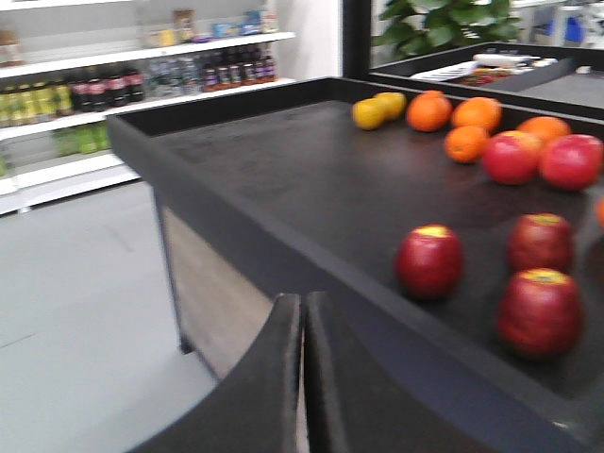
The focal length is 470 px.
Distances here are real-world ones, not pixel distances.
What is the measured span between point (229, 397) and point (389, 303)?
38.0cm

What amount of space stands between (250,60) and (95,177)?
1.285m

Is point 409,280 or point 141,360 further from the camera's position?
point 141,360

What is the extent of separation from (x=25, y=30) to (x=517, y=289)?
3048mm

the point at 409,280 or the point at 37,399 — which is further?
the point at 37,399

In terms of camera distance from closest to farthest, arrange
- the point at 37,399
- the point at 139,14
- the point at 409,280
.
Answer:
the point at 409,280
the point at 37,399
the point at 139,14

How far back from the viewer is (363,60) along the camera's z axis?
1489 mm

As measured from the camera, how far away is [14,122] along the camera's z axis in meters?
2.564

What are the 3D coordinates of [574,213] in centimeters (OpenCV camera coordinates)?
(42.2, 0.0, 72.0)

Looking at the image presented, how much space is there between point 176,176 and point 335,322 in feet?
2.483

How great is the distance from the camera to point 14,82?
2632 millimetres

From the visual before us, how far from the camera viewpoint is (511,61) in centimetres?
165.9

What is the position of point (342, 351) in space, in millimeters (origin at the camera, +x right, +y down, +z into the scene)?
(8, 26, 88)

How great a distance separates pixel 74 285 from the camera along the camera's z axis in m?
1.893

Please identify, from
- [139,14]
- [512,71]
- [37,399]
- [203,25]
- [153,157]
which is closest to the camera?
[153,157]

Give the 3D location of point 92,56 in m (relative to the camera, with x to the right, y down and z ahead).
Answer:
(-1.259, -0.966, 2.875)

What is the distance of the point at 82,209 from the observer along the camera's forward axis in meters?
2.566

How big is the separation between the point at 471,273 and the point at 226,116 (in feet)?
3.086

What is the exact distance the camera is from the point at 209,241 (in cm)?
77.5

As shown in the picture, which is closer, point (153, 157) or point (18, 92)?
point (153, 157)

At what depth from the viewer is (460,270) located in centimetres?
52.6

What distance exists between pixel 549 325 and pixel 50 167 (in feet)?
9.598

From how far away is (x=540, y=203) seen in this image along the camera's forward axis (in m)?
0.757
